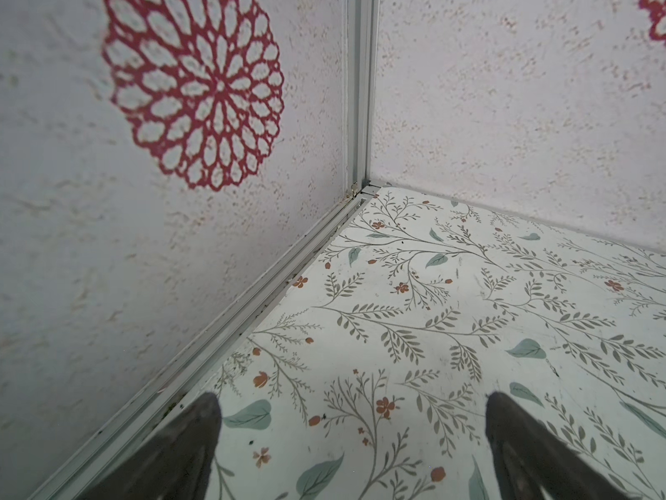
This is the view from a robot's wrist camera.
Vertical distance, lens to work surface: 21.3 cm
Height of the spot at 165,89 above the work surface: 16.9 cm
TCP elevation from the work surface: 11.4 cm
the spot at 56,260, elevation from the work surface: 9.3 cm
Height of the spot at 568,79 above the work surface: 15.1 cm
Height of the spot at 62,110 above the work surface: 17.0 cm
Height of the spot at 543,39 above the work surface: 18.6 cm
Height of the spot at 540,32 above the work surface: 19.2 cm
